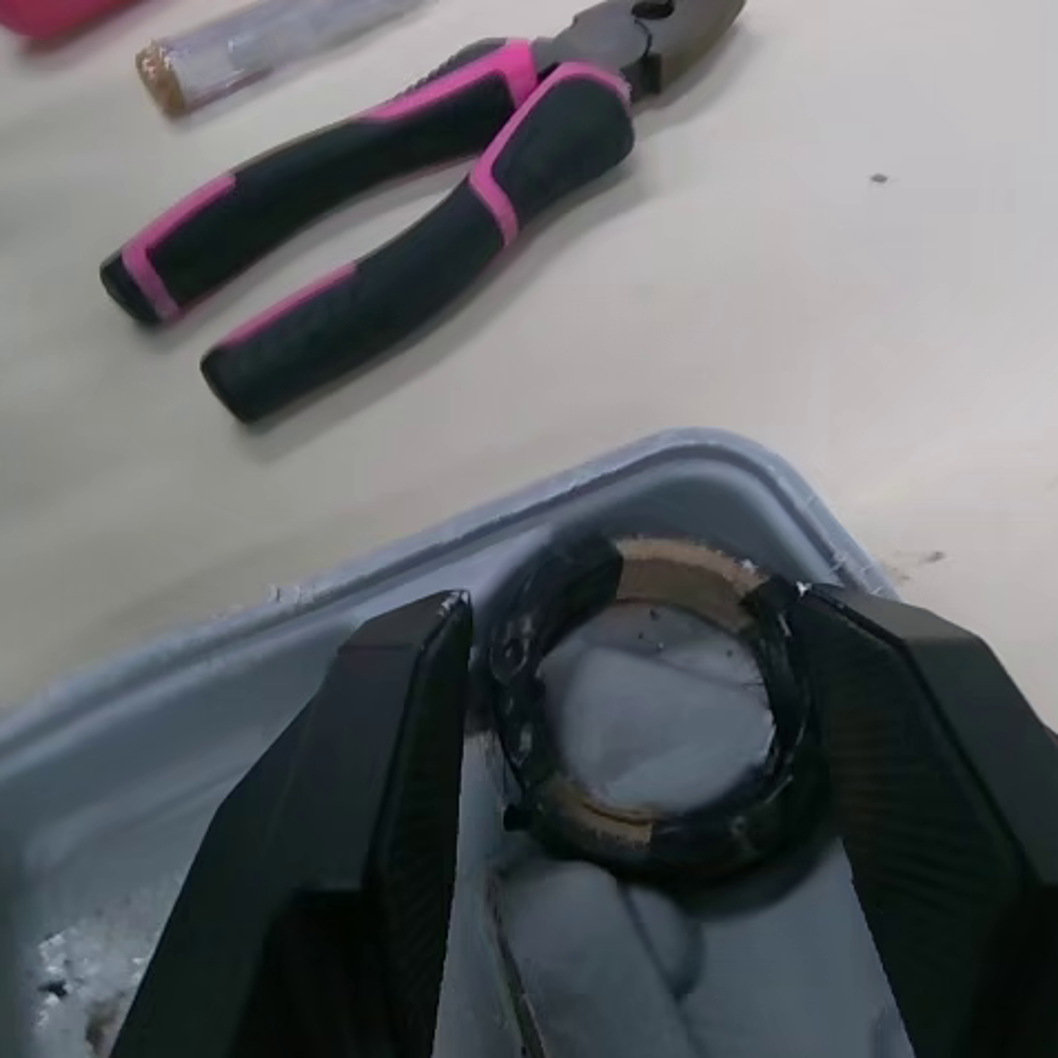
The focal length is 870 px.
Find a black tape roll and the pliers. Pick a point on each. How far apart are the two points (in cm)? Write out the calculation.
Black tape roll: pixel (770, 810), depth ≈ 9.9 cm
Pliers: pixel (537, 105), depth ≈ 17.4 cm
Gap across the image ≈ 12.1 cm
Depth gap = 17.4 - 9.9 = 7.5 cm
Distance = √(gap across the image² + depth gap²) = √(12.1² + 7.5²) = 14.2 cm
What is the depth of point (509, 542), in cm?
11.9
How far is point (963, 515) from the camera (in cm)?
14.0
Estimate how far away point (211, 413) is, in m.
0.17
